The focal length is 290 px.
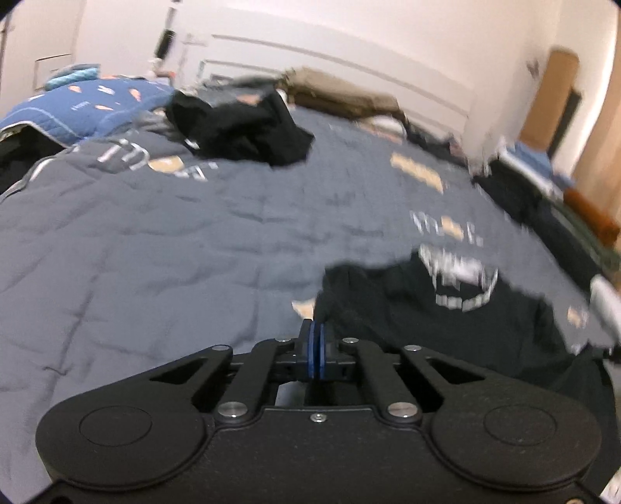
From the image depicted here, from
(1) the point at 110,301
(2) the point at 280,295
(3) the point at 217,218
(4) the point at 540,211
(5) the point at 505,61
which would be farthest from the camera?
(5) the point at 505,61

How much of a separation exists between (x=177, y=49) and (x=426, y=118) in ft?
5.443

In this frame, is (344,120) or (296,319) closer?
(296,319)

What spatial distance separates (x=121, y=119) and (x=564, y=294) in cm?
118.7

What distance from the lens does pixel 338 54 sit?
4.575 ft

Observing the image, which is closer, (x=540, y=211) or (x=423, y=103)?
(x=540, y=211)

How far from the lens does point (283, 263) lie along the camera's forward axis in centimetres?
31.1

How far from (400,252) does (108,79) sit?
3.313 ft

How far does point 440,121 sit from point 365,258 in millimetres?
1776

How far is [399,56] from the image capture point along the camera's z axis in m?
1.419

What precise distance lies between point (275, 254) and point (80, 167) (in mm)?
341

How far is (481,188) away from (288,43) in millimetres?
1290

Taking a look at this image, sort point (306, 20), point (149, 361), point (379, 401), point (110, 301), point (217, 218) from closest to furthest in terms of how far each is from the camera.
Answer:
point (379, 401), point (149, 361), point (110, 301), point (217, 218), point (306, 20)

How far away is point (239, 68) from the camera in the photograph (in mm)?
1376

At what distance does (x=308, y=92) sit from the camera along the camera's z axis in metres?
1.223

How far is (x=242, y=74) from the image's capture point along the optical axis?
54.68 inches

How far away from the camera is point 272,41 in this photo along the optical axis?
1.311 m

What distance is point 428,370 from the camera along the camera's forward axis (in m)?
0.081

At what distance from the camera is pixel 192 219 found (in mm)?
325

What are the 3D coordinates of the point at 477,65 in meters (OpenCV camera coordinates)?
(1.115, -1.340, 1.483)

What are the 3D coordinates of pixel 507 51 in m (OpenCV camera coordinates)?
(1.406, -1.527, 1.408)

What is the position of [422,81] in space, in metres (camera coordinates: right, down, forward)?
(0.657, -1.112, 1.521)

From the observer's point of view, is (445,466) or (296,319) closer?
(445,466)
